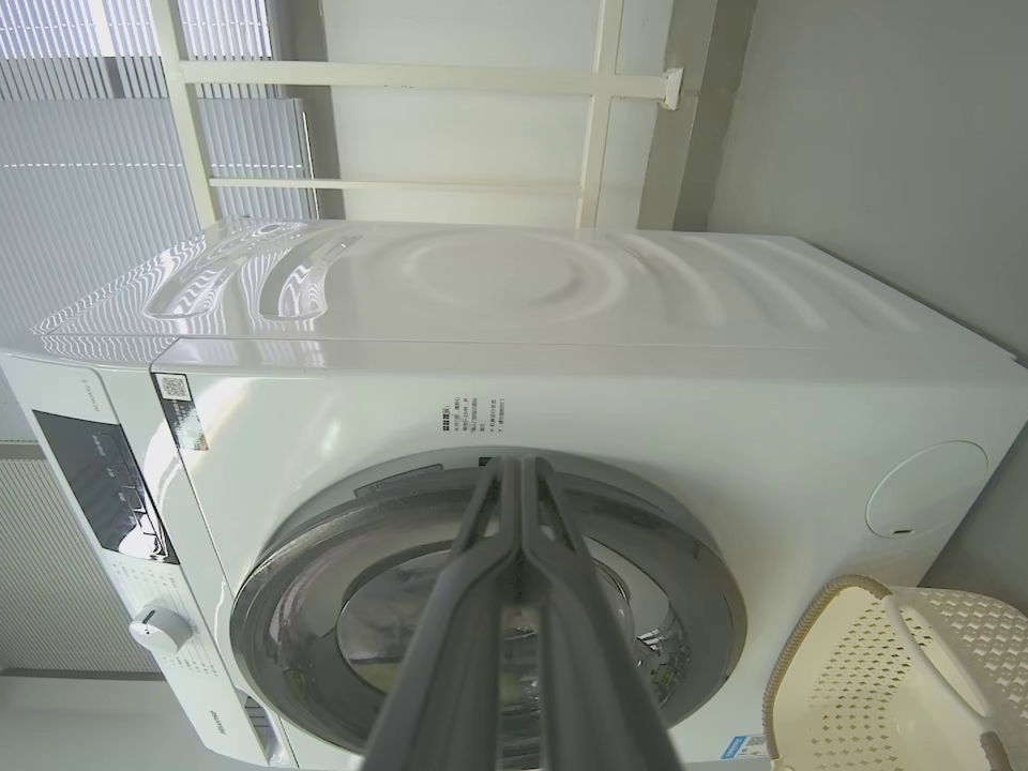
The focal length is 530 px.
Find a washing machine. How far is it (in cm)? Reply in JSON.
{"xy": [277, 394], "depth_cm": 36.7}
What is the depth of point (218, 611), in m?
0.486
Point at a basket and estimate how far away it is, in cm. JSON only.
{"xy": [863, 681], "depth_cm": 53.1}
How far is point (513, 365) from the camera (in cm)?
37.5
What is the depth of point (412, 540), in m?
0.405
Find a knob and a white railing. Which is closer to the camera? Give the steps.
Knob: pixel (159, 630), depth ≈ 49.6 cm
White railing: pixel (596, 84), depth ≈ 94.2 cm
Depths: 49.6 < 94.2
Closer: knob
